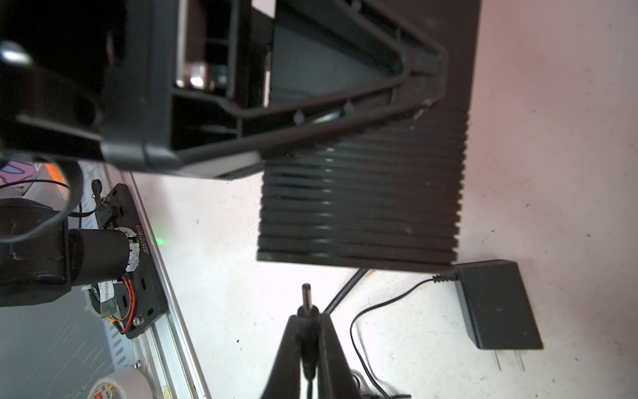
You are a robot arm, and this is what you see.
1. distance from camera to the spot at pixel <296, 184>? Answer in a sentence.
The spot at pixel <296, 184> has a depth from the camera of 2.7 in.
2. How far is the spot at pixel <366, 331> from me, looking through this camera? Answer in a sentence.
In camera coordinates, the spot at pixel <366, 331> has a depth of 7.6 in.
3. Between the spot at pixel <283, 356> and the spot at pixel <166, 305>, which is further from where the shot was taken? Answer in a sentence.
Of the spot at pixel <166, 305> and the spot at pixel <283, 356>, the one with the larger depth is the spot at pixel <166, 305>.
